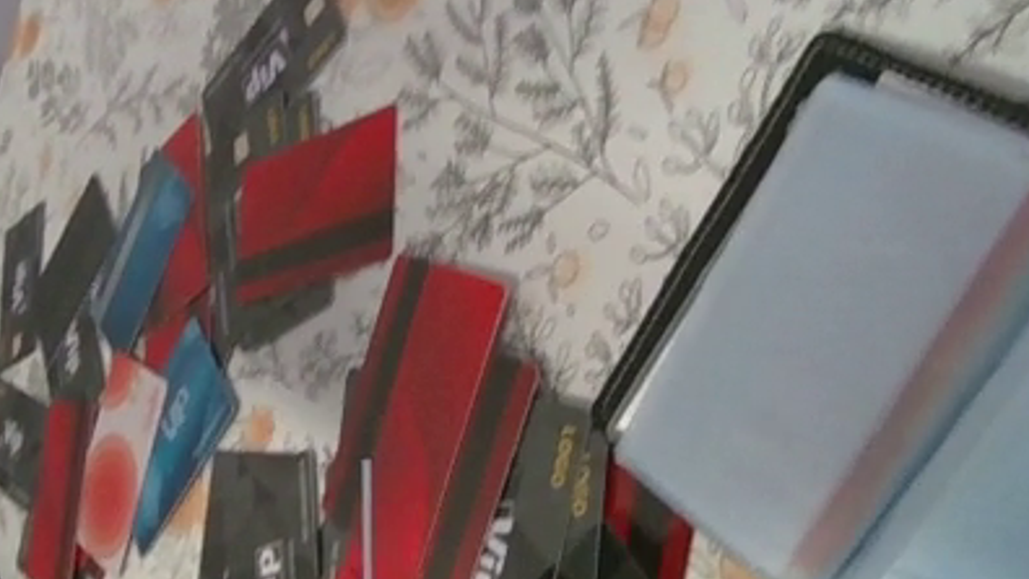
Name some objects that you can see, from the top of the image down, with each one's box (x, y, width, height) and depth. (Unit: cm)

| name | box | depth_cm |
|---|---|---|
| red card | [234, 106, 164, 198] | 38.9 |
| red card | [151, 117, 57, 208] | 45.6 |
| blue card | [91, 153, 101, 200] | 50.1 |
| black card | [31, 177, 86, 181] | 54.4 |
| black card | [229, 283, 106, 68] | 41.0 |
| black card | [44, 312, 63, 88] | 53.0 |
| blue card | [135, 322, 104, 231] | 43.1 |

